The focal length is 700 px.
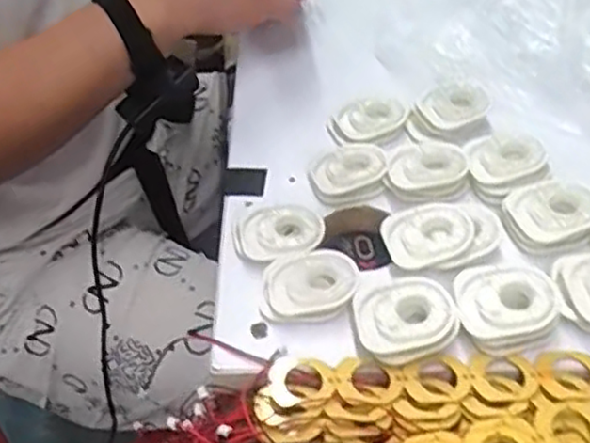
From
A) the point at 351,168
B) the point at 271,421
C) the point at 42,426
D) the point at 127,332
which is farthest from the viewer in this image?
the point at 42,426

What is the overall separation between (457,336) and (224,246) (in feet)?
0.561

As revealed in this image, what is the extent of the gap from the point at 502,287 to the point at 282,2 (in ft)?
1.075

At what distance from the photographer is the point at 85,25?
0.494 meters

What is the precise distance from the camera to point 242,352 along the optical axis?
0.430 meters

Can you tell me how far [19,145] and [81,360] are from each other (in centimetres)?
26.9

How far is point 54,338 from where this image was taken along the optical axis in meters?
0.691

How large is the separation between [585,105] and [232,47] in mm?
370

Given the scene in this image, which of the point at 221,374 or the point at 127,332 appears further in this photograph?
the point at 127,332

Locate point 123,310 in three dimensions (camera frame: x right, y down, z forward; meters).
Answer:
(-0.169, 0.088, 0.683)

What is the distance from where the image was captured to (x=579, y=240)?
1.539ft

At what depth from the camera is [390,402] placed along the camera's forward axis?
399 mm

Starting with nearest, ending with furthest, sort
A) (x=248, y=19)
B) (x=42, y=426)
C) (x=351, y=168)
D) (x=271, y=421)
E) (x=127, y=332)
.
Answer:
(x=271, y=421) < (x=351, y=168) < (x=248, y=19) < (x=127, y=332) < (x=42, y=426)

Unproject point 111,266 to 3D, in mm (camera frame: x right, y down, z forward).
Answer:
(-185, 46, 699)

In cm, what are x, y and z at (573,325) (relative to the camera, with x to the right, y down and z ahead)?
(17.0, 6.4, 43.3)

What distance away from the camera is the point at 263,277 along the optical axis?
46.4 centimetres

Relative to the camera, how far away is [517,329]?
0.412m

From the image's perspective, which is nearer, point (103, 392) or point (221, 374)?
point (221, 374)

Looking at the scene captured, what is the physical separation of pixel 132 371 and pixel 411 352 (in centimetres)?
37.0

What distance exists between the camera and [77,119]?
1.762ft

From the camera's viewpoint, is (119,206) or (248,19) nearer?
(248,19)

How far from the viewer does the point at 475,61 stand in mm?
599

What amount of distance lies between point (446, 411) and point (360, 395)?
4.8 centimetres
